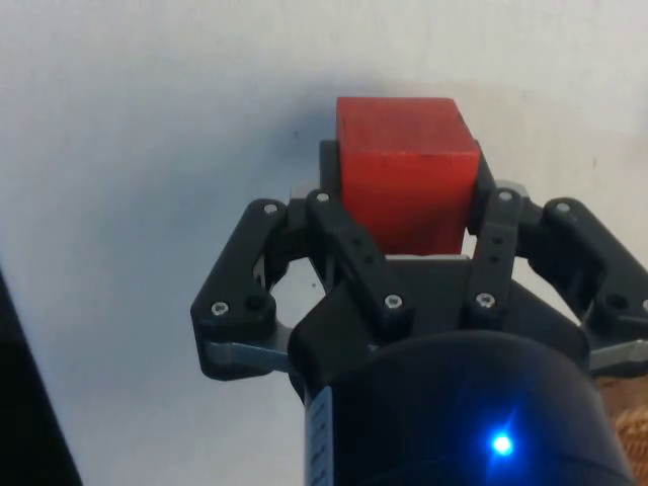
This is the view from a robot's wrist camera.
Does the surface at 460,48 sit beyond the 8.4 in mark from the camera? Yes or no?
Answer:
Yes
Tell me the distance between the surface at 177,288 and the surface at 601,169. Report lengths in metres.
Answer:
0.246 m
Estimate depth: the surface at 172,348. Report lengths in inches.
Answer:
15.6 in
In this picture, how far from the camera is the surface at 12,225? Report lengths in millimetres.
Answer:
337 mm
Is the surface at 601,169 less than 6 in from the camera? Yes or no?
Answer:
No
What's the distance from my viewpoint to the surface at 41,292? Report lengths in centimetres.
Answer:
36.5 cm
